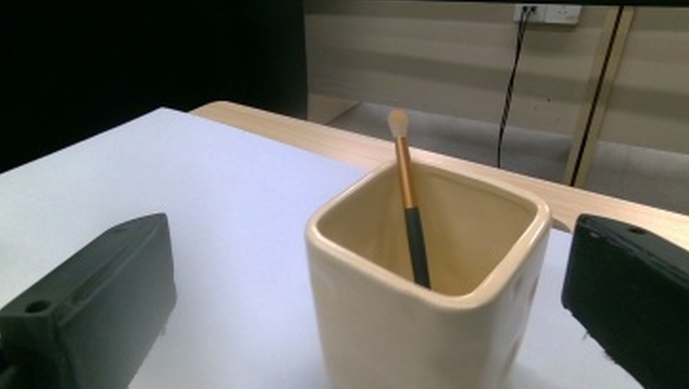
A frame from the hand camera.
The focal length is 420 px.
- The spot at (646, 16) is it farther from camera than the spot at (575, 92)? Reply YES or NO.
= NO
- Estimate depth: the spot at (287, 159). Answer in centimeters. Roughly is fine.
= 46
- If you stretched a string from the spot at (592, 77) straight to the spot at (247, 48), how long would it be, in centimeters? Roughly is fine.
= 100
- please estimate depth for the spot at (592, 77)
Answer in centimeters. Roughly is fine.
= 122
- In this picture, how far from the camera is the spot at (247, 48), in centimeters? Roughly is fine.
= 117
- Of the spot at (241, 210) and the spot at (138, 63), which has the smaller depth?
= spot at (241, 210)
- Taking depth into account, what's the distance between the spot at (646, 16) and the spot at (241, 210), in centimeters? Roughly is fine.
= 123
- What is the true 3D distance from the spot at (575, 92) to the spot at (287, 159), in centimeters? Roughly is fine.
= 114
